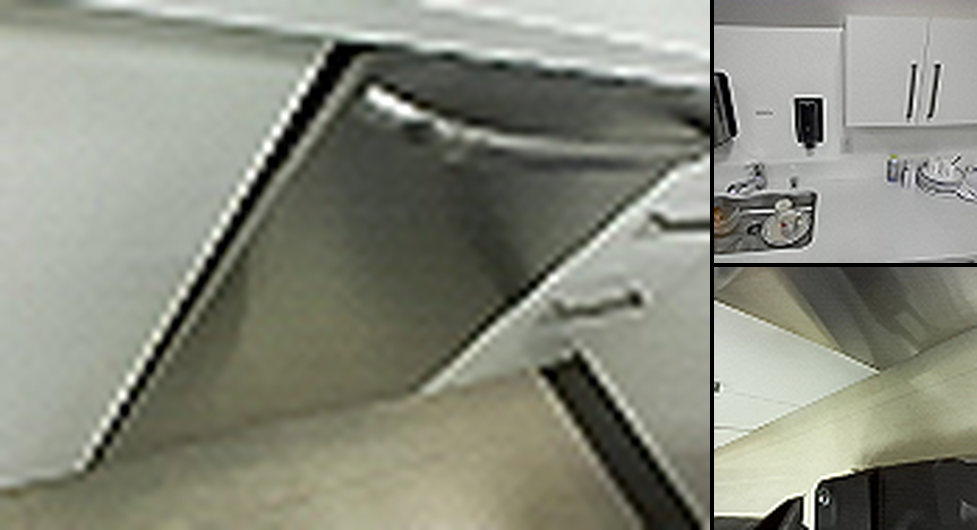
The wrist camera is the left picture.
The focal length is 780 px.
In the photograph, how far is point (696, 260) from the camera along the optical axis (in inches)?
59.50

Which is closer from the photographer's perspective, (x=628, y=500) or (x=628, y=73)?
(x=628, y=73)

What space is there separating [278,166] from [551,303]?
0.79 metres

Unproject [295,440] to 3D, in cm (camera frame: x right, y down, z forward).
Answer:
(-10.7, 30.5, 135.9)

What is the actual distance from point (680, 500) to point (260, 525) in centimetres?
86.9

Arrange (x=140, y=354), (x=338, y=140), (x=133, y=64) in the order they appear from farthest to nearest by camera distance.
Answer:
(x=140, y=354), (x=338, y=140), (x=133, y=64)

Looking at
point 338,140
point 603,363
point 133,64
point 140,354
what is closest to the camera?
point 133,64

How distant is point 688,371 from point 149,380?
109.8 centimetres

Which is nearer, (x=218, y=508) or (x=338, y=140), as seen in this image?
(x=338, y=140)

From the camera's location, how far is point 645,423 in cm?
162.6

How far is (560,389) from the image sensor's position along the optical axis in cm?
177.0

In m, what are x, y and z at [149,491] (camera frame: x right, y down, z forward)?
(-0.312, 0.343, 1.164)

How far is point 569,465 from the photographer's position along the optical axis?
1.67m

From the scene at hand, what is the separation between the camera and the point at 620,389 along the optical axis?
166.1 centimetres

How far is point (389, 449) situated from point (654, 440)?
55.8 cm

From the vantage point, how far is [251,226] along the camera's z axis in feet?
2.31

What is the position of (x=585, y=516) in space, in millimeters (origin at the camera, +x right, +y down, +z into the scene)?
(454, 501, 1603)

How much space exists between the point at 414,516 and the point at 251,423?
0.40 m

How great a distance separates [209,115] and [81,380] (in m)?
0.41

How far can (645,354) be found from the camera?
5.278 ft

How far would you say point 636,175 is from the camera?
101.5cm

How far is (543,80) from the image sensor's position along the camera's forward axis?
0.70 m

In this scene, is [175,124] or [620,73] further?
[620,73]
